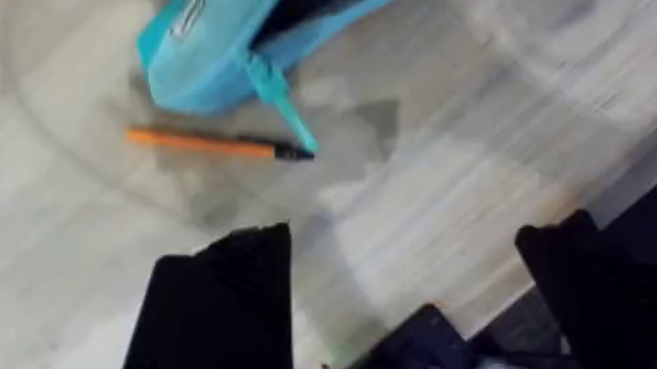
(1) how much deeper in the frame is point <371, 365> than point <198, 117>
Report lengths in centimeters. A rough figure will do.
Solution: about 10 cm
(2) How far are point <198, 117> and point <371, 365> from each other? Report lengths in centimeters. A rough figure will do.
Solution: about 28 cm
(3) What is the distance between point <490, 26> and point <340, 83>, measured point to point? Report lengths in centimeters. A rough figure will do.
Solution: about 14 cm
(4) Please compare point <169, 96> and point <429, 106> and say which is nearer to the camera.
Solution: point <169, 96>
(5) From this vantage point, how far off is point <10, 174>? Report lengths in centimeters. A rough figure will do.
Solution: about 35 cm
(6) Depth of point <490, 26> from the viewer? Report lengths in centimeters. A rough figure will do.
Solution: about 42 cm
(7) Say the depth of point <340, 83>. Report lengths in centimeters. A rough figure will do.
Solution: about 40 cm
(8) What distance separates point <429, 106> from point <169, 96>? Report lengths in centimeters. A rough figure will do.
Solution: about 22 cm
